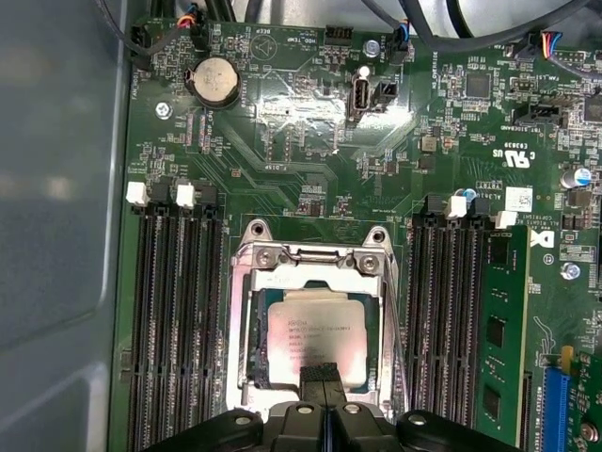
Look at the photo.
How far does the camera sit from the spot at 169,397 in centimeters? No need to be exact.

17 centimetres

Estimate how far from the lens the cpu cover at 247,312 is. (Unit: centimeters) No need to be exact.

17 centimetres

For this image, is the spot at 148,201 less than 30 centimetres away from the camera? True or false?

true

Find the depth of the case wall at 57,236. (Unit: centimeters) No need to be exact.

13 centimetres

need distance the green memory stick at 496,330 to the coin battery at 213,79
(Unit: centimeters) No need to be exact.

16 centimetres

distance the spot at 264,236 and the case wall at 57,236
(Unit: centimeters) No need to be exact.

8 centimetres

Can you tell if the spot at 264,236 is more than 33 centimetres away from the camera? True or false?

false

